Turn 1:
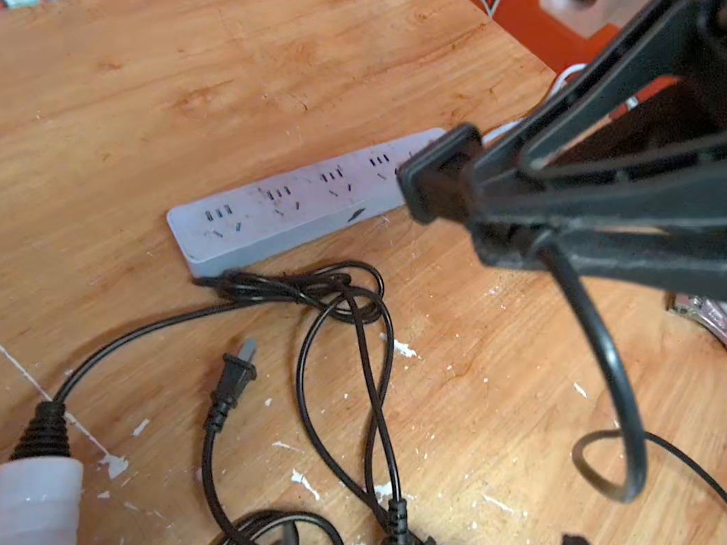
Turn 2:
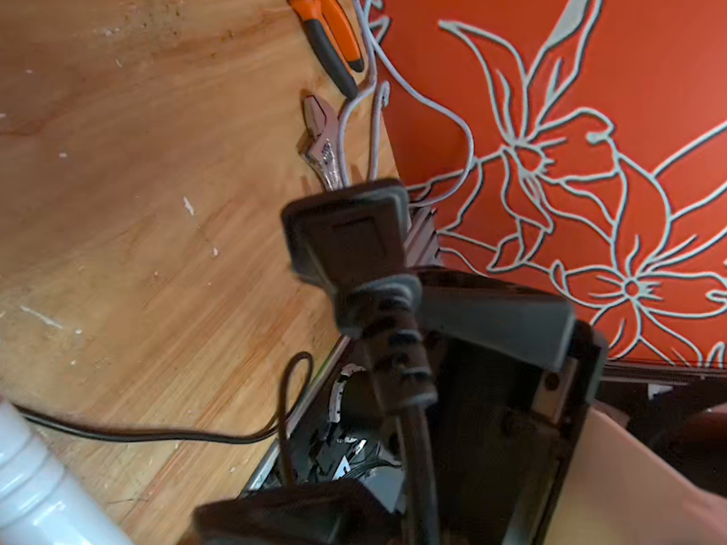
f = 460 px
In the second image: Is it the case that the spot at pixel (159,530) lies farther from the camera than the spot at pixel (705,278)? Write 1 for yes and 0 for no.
0
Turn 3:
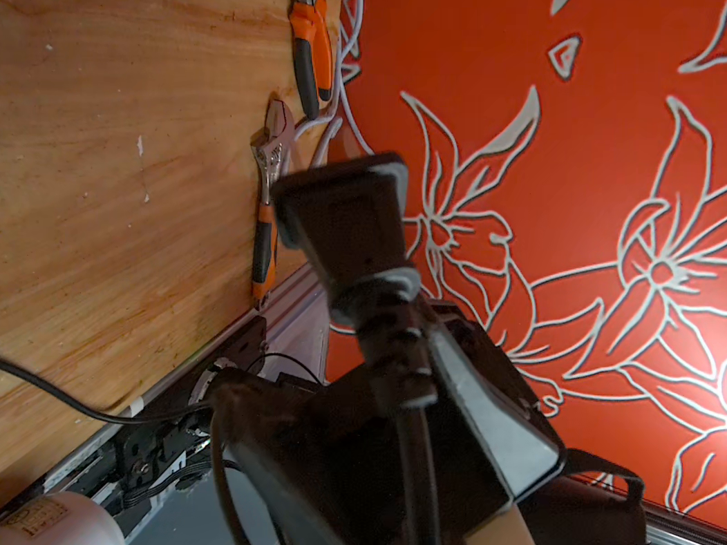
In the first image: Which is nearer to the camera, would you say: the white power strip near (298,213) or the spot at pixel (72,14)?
The white power strip near (298,213) is closest.
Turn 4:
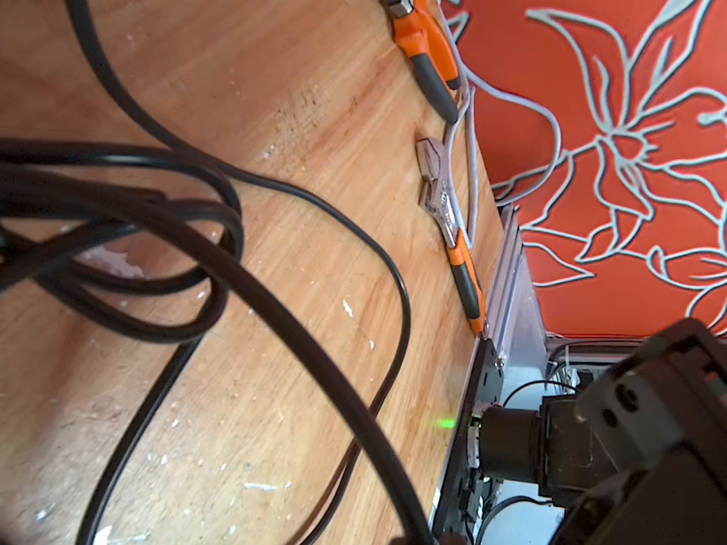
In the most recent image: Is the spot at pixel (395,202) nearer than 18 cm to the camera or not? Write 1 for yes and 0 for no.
0
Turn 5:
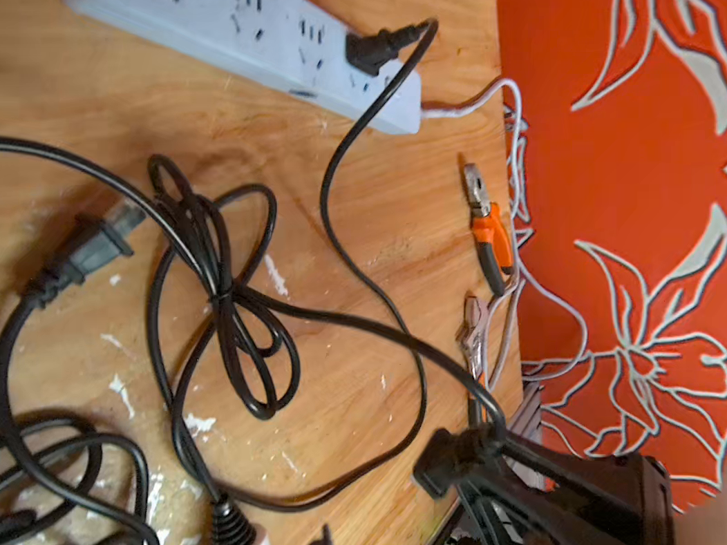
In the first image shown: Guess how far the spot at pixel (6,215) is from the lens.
Estimated at 33.7 cm.
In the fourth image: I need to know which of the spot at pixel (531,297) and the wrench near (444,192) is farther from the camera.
That's the spot at pixel (531,297).
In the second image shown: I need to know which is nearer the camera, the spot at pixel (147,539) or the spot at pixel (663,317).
The spot at pixel (147,539) sits closer.
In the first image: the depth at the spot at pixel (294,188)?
Depth: 34.9 cm.
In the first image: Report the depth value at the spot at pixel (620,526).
Close to 27.5 cm.
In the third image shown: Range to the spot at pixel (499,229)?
About 62.8 cm.
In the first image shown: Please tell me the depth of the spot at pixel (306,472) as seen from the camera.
About 27.4 cm.
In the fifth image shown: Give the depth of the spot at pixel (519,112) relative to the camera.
About 57.7 cm.
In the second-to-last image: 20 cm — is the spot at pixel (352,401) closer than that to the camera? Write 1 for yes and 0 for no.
1
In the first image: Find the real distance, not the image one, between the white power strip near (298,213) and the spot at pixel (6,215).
Roughly 18.4 cm in a straight line.
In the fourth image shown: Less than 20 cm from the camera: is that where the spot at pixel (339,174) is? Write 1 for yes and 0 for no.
0
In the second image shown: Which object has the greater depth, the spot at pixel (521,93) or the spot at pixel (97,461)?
That would be the spot at pixel (521,93).
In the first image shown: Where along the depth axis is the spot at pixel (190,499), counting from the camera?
It's roughly 26.0 cm from the lens.
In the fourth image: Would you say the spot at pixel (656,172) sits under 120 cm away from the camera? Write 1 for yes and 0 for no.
1
